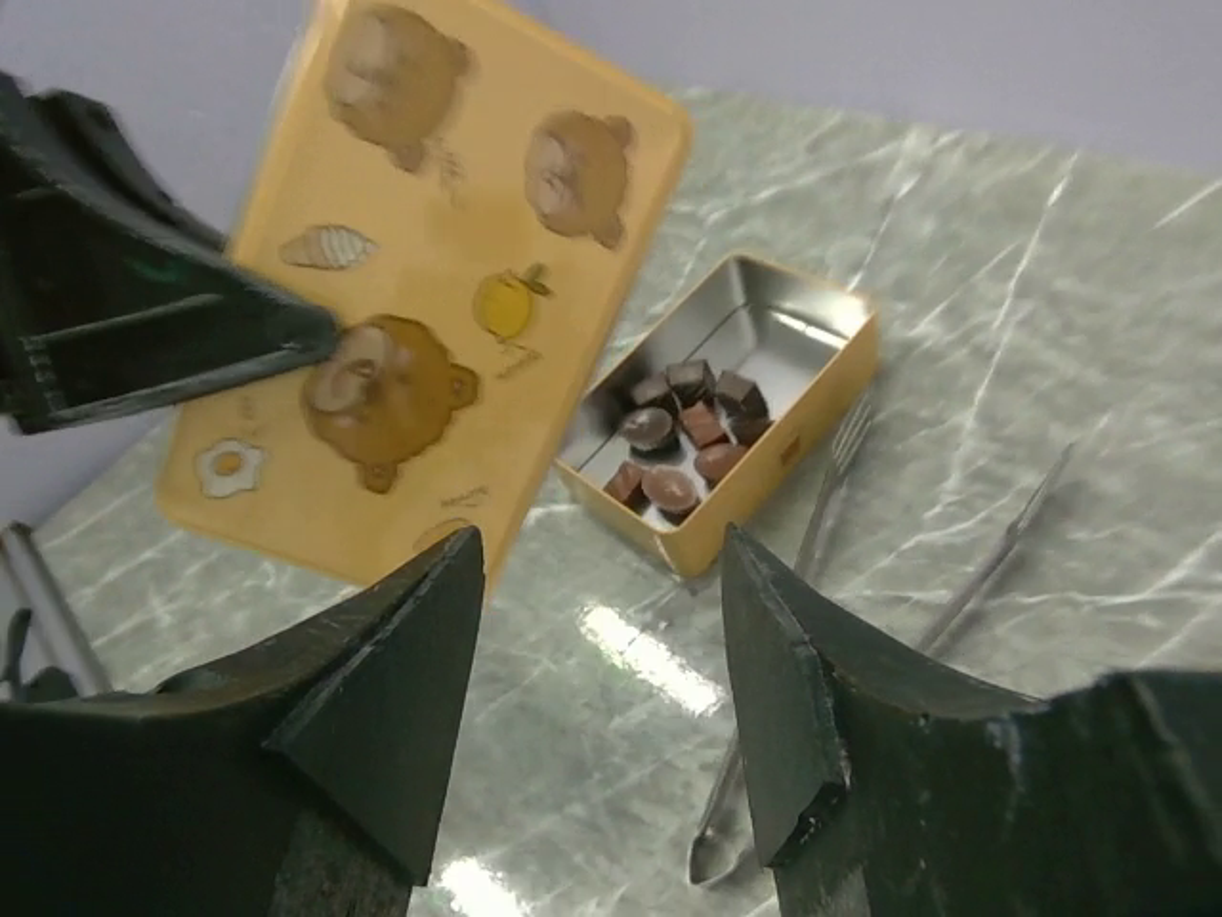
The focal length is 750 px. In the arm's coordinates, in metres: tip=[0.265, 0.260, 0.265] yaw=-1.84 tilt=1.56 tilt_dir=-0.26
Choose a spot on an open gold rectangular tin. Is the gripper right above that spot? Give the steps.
Open gold rectangular tin: at (783, 478)
Where the gripper would land: (778, 834)
Gap right in the picture ≈ 0.026 m
Gap up in the picture ≈ 0.185 m
Picture right, in the arm's axes = (cos(yaw), sin(yaw)) = (cos(-1.84), sin(-1.84)) = (-0.266, -0.964)
Picture up, in the arm's axes = (-sin(yaw), cos(yaw)) = (0.964, -0.266)
Move = gap right × picture right + gap up × picture up = 0.026 × (-0.266, -0.964) + 0.185 × (0.964, -0.266) = (0.171, -0.074) m
Goal = tip + move = (0.265, 0.260) + (0.171, -0.074) = (0.436, 0.186) m
Distance to move = √(0.171² + (-0.074)²) = 0.186 m
Lined up (within 0.02 m)? 0.186 ≥ 0.02, so no
